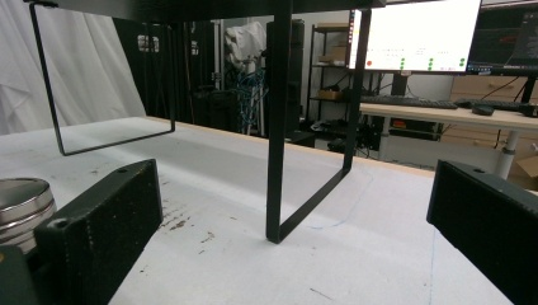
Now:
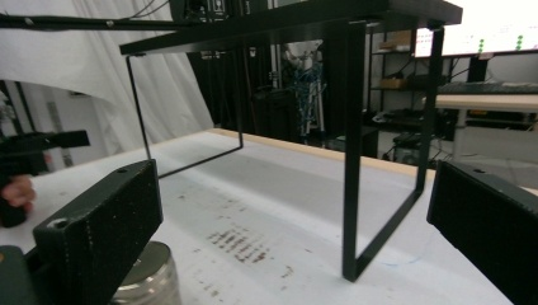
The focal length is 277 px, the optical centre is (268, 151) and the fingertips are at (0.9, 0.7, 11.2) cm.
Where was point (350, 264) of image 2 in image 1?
[274, 228]
